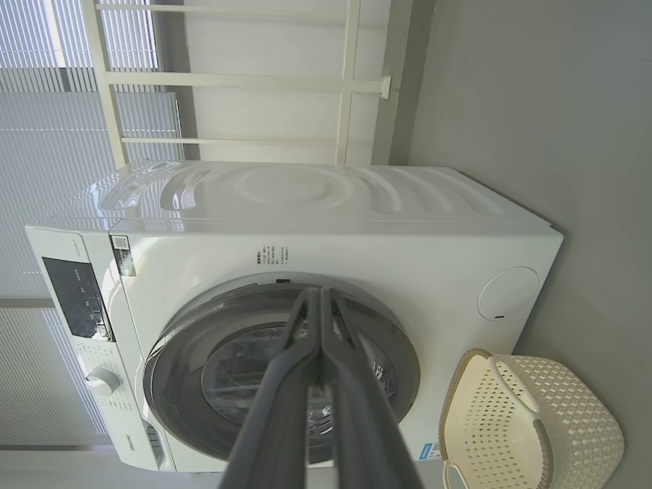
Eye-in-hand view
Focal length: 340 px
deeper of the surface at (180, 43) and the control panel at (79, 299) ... the surface at (180, 43)
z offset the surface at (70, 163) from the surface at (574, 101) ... 66cm
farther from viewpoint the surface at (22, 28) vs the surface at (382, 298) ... the surface at (22, 28)
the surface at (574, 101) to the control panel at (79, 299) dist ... 71cm
